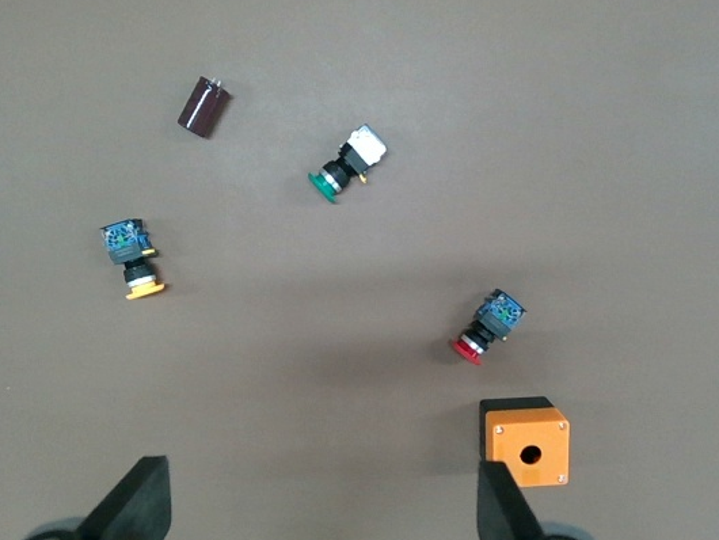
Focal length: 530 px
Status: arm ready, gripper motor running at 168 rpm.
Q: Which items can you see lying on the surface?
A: Three push buttons, a brown cylinder, an orange and black box
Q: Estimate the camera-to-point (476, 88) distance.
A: Depth: 52.6 cm.
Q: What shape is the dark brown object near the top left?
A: It is shaped like a small cylinder.
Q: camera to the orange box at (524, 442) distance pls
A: 52.2 cm or so.
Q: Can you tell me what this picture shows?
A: It shows a gripper's view of a plain grey-brown surface with green, yellow and red push buttons, a dark brown cylinder and an orange and black box with a hole in it.
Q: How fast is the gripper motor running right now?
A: The gripper motor is running at 168 rpm.
